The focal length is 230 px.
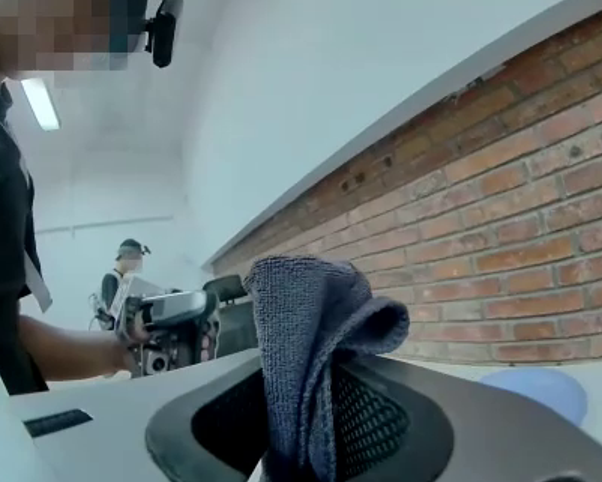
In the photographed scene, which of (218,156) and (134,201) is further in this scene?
(134,201)

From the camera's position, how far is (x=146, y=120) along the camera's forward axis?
2068 mm

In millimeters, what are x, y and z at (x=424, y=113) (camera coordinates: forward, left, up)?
(526, -337, 348)

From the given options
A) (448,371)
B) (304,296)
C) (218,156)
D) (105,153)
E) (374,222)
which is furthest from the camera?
(105,153)

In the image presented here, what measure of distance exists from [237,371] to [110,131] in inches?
123.94

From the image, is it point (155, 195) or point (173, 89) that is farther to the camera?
point (155, 195)

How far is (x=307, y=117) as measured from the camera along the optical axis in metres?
0.696

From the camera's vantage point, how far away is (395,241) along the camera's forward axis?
2.192 feet

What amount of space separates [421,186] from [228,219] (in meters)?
1.159

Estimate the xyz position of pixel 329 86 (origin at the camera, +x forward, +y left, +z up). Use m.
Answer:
(0.597, -0.085, 0.463)

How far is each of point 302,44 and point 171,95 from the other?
1951 millimetres

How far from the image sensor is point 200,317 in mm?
225

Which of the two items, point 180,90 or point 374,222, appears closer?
point 374,222

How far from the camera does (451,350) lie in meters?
0.542

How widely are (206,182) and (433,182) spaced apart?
170.0cm

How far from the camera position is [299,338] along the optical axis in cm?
7.5

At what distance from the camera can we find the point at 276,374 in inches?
2.80

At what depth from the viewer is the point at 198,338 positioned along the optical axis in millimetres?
245

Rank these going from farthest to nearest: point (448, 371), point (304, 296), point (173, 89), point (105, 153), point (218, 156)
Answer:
point (105, 153), point (173, 89), point (218, 156), point (448, 371), point (304, 296)

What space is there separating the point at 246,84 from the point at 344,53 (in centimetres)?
68.3

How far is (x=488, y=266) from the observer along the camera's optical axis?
1.492 ft

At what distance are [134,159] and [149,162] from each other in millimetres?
196

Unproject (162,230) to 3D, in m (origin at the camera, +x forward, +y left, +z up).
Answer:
(2.454, 1.638, 0.121)
